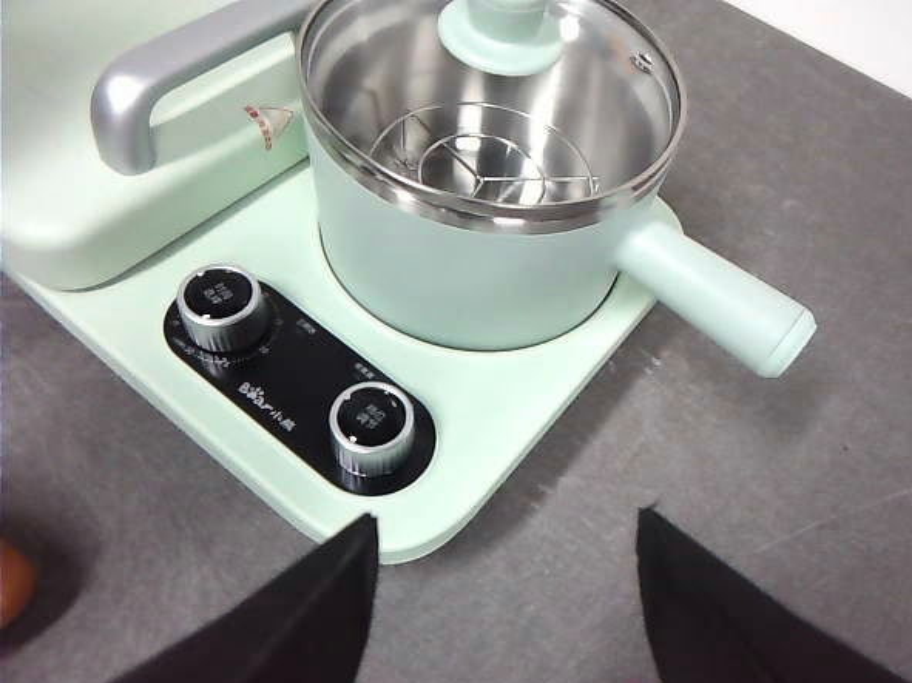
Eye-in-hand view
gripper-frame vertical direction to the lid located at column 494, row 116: up
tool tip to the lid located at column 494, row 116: 27.2 cm
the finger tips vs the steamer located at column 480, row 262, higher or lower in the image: lower
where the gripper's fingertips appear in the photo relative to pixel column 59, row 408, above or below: below
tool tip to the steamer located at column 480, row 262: 15.8 cm
